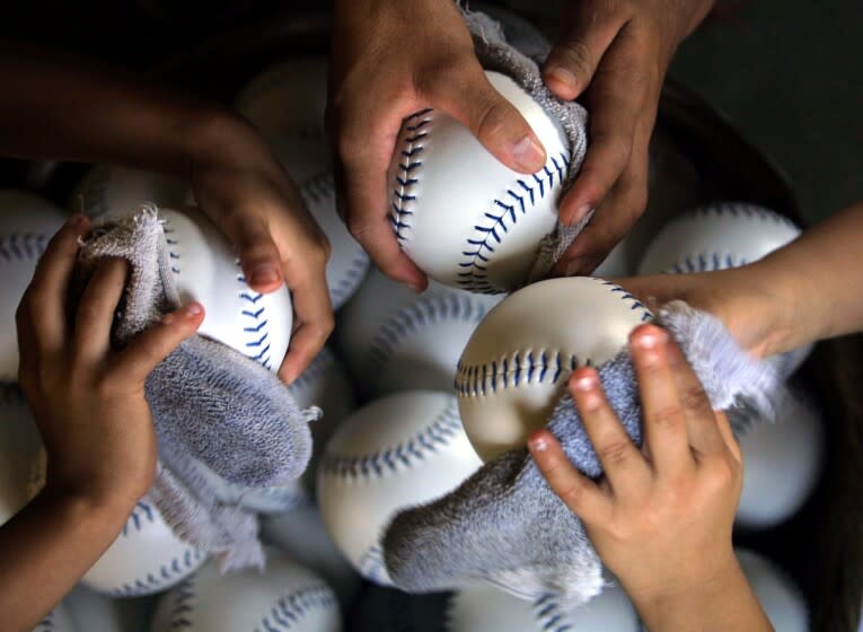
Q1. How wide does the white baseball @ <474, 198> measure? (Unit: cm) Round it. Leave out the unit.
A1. 8

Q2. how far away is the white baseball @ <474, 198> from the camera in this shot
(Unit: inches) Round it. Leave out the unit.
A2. 17

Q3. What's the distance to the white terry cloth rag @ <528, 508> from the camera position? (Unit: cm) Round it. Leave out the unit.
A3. 41

